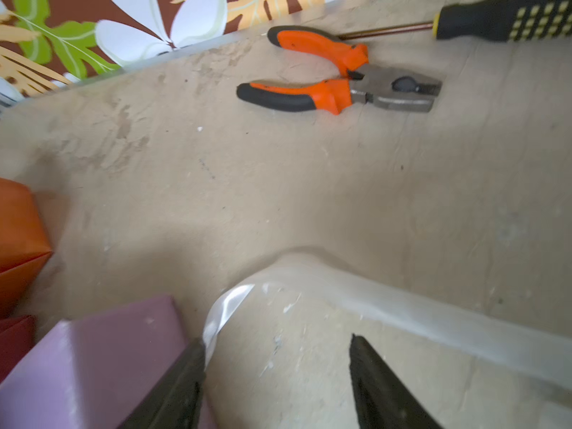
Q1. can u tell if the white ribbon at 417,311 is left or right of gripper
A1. right

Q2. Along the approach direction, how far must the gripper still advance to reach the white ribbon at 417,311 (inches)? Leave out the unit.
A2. 1.6

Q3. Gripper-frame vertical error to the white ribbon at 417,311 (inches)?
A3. 0.9 down

